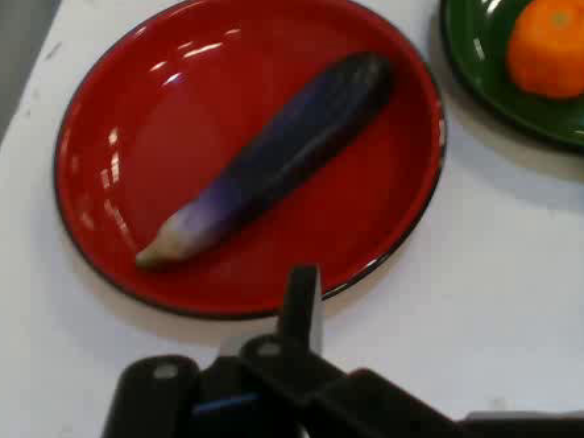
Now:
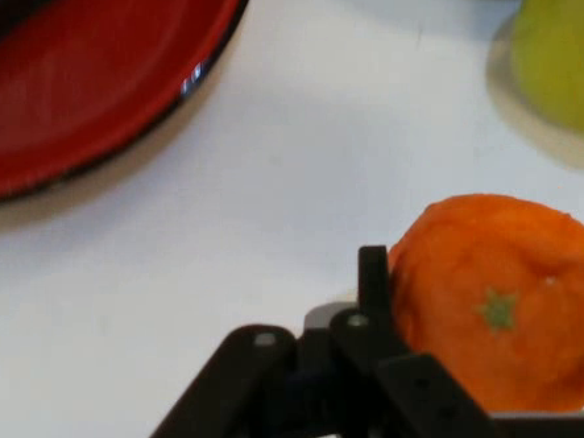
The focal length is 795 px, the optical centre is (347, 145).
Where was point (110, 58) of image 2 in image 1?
[338, 222]
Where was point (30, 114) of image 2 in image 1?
[287, 258]
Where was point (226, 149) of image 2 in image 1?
[418, 285]
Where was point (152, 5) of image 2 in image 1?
[366, 188]
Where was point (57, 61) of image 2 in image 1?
[304, 224]
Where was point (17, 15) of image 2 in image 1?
[283, 193]
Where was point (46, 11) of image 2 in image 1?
[297, 191]
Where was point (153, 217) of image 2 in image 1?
[370, 330]
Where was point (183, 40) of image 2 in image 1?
[389, 210]
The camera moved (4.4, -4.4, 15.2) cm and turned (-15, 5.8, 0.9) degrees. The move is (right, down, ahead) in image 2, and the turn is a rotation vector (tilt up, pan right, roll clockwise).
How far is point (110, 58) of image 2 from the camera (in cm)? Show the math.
In image 1: (338, 222)
Lens distortion: small
Without the rotation = (338, 222) rotated by (15, -5.8, -0.9) degrees = (256, 13)
Parallax in x = 256 − 110 = 146 px
Pixels from centre = 256 − 347 = -91 px
Depth = (focal length × move right − pixels from centre × move ahead) / parallax = (795 × 4.4 − (-91) × 15.2) / 146 = (3498 − (-1383.2)) / 146 = 4881.2 / 146 = 33.4 cm
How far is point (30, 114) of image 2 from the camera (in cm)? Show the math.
In image 1: (287, 258)
Lens distortion: small
Without the rotation = (287, 258) rotated by (15, -5.8, -0.9) degrees = (205, 50)
Parallax in x = 205 − 30 = 175 px
Pixels from centre = 205 − 347 = -142 px
Depth = (focal length × move right − pixels from centre × move ahead) / parallax = (795 × 4.4 − (-142) × 15.2) / 175 = (3498 − (-2158.4)) / 175 = 5656.4 / 175 = 32.3 cm
